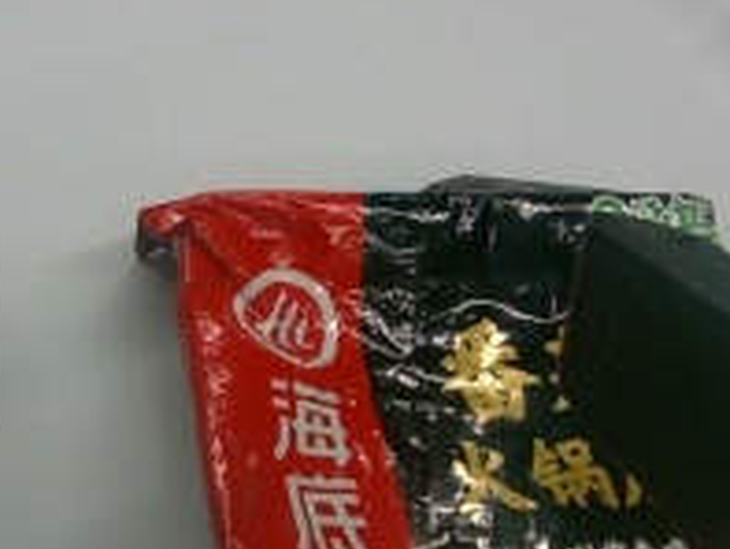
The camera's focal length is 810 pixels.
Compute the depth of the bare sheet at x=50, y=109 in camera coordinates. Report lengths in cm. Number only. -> 21.8
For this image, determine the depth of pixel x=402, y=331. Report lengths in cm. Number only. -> 19.0
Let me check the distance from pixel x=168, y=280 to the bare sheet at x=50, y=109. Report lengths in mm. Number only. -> 65
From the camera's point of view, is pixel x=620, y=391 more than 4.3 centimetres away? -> yes
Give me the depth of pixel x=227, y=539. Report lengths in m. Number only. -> 0.142
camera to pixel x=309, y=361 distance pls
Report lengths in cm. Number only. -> 17.5
